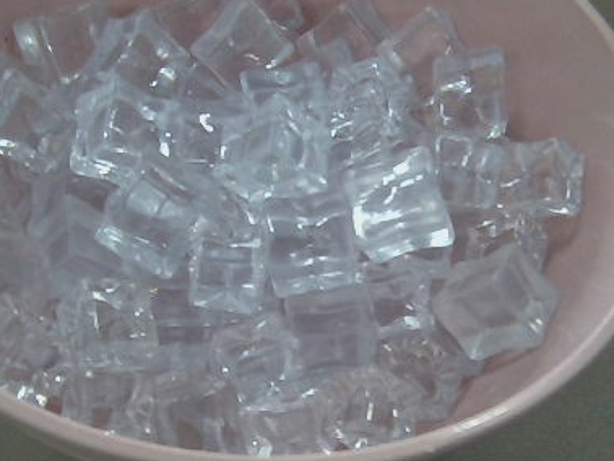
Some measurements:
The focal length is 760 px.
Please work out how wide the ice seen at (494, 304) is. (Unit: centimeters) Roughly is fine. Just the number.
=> 3
